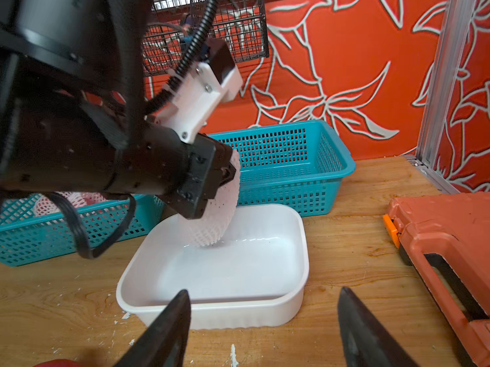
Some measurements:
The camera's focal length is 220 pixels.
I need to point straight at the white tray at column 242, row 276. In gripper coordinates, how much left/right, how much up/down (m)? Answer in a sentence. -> Move the gripper 0.037 metres to the left and 0.196 metres down.
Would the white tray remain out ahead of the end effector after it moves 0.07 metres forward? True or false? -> true
